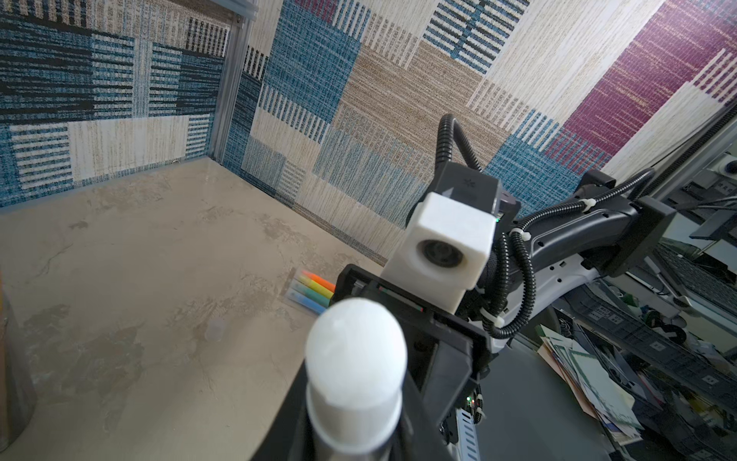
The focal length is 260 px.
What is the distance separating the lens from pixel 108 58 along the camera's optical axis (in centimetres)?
45.1

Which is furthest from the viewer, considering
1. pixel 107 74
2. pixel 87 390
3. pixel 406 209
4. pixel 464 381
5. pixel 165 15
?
pixel 406 209

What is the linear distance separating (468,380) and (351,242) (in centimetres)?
69.3

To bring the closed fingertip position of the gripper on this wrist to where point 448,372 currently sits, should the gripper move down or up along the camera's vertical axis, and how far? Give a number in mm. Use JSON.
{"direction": "down", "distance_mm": 21}

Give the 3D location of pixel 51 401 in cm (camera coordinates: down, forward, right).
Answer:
(17.6, 26.9, -31.5)

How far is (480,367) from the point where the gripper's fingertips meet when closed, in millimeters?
109

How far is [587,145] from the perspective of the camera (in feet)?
1.885

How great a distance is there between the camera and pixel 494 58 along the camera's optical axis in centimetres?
55.4

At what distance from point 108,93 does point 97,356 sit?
17.05 inches

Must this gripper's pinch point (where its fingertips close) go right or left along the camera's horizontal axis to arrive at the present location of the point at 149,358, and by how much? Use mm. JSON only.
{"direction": "left", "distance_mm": 265}

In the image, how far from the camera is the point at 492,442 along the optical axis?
0.478 m

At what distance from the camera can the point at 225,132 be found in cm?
77.8

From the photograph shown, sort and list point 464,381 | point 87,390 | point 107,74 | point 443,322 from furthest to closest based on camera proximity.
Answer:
point 107,74 > point 87,390 > point 443,322 > point 464,381

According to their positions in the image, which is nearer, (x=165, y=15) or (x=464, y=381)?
(x=464, y=381)

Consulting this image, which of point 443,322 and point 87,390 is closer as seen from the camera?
point 443,322

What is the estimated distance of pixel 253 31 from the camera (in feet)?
2.161

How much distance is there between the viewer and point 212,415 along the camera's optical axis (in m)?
0.323

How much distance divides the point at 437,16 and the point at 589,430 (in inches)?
37.86

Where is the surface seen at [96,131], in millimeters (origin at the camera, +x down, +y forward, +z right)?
(-161, 489, -487)

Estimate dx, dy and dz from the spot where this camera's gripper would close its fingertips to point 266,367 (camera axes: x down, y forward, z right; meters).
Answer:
(0.155, 0.300, -0.132)

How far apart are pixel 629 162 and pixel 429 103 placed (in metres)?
0.456

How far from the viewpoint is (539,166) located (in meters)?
0.612

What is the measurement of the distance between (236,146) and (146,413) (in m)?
0.668

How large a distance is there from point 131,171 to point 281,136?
0.360 m

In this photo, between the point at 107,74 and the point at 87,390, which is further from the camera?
the point at 107,74

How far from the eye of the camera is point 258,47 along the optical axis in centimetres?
67.0

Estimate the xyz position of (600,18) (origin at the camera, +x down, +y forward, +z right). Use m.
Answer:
(-0.362, 0.492, 0.471)
